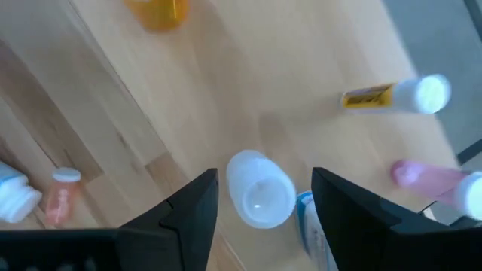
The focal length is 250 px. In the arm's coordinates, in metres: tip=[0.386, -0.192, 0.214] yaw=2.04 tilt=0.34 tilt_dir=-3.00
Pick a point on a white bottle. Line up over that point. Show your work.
White bottle: pixel (259, 187)
Spot straight below the gripper: (265, 173)
Error right in the picture ≈ -0.002 m
Error up in the picture ≈ -0.007 m
Picture right, in the arm's axes = (cos(yaw), sin(yaw)) = (cos(2.04), sin(2.04)) = (-0.452, 0.892)
Picture up, in the arm's axes = (-sin(yaw), cos(yaw)) = (-0.892, -0.452)
Move = error right * picture right + error up * picture up = -0.002 * (-0.452, 0.892) + (-0.007) * (-0.892, -0.452) = (0.007, 0.001) m
New position = tip + move = (0.386, -0.192) + (0.007, 0.001) = (0.393, -0.191) m
Length of the move = sqrt(0.007^2 + 0.001^2) = 0.007 m
Lined up to begin with (within 0.02 m)? 0.007 < 0.02, so yes
